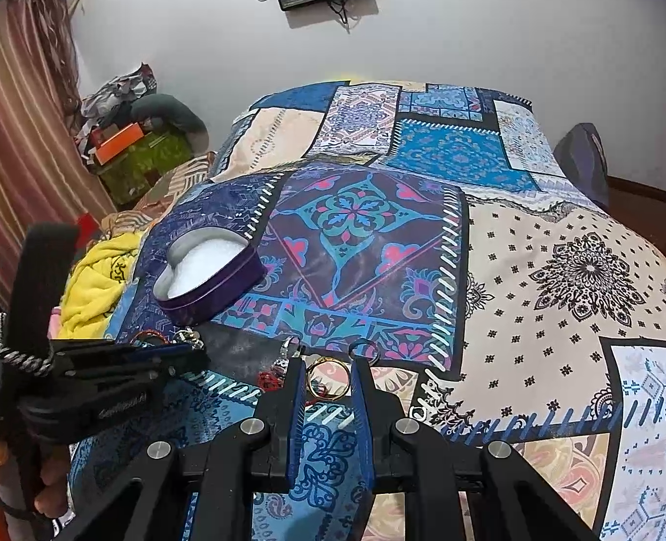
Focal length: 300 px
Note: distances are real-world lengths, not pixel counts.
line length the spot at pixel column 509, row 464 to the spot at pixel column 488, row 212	240 mm.
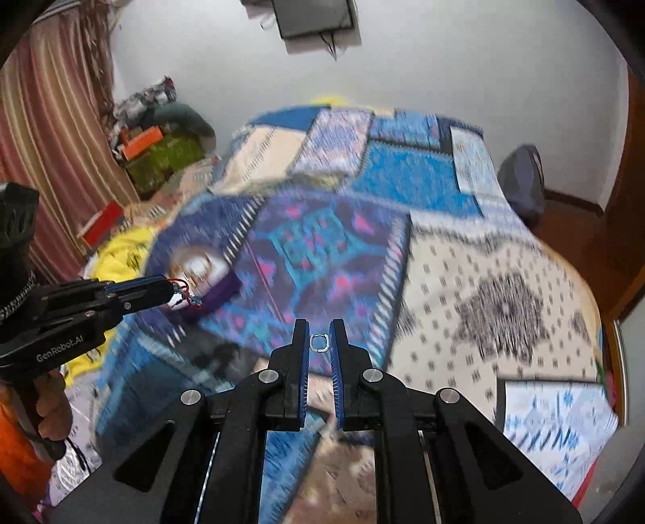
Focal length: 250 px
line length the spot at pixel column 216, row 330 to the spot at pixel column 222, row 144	1750 mm.
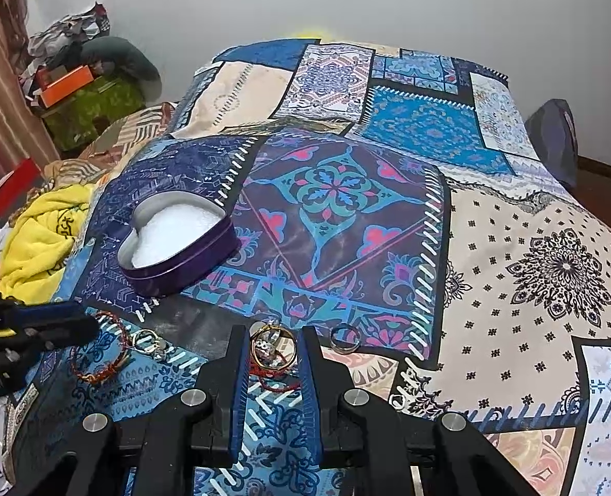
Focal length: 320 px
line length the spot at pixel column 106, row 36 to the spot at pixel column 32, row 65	596 mm.
